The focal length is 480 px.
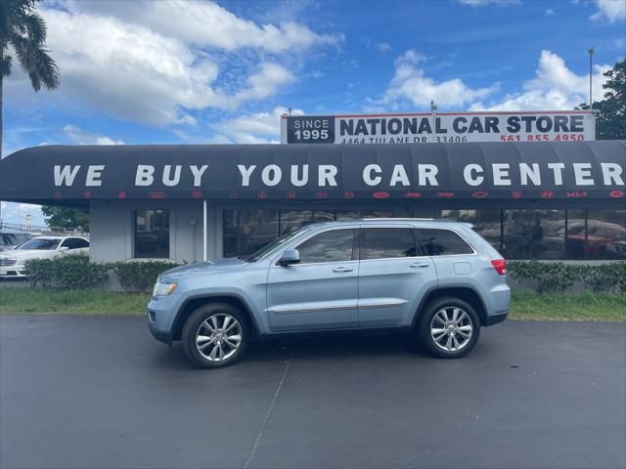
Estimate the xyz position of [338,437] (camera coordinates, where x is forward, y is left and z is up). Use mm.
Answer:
(4152, -226, -1767)

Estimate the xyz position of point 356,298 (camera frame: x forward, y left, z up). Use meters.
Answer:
(6.19, -0.56, -0.83)

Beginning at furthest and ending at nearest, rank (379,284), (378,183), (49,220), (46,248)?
(49,220) → (46,248) → (378,183) → (379,284)

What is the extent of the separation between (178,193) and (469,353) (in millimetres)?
7425

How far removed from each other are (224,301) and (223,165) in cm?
582

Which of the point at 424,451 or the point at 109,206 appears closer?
the point at 424,451

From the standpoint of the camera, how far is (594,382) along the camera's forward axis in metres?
5.52

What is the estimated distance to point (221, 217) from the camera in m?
12.6

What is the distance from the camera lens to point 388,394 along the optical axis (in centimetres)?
514

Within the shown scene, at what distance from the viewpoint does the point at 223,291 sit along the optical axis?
596 cm

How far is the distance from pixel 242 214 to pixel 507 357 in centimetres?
792

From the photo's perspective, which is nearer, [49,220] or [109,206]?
[109,206]

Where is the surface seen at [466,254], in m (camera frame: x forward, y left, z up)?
(6.61, -2.12, -0.28)

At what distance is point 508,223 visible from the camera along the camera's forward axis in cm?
1223

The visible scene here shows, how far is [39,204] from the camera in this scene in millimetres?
13203

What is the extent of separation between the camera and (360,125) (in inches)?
563

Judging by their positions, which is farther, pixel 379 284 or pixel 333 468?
pixel 379 284

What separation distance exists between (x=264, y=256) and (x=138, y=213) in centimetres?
775

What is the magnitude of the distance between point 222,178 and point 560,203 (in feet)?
27.4

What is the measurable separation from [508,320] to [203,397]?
6020 millimetres

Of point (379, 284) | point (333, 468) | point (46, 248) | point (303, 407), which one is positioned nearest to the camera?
point (333, 468)

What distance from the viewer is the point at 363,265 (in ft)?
20.7

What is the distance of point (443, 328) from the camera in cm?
639
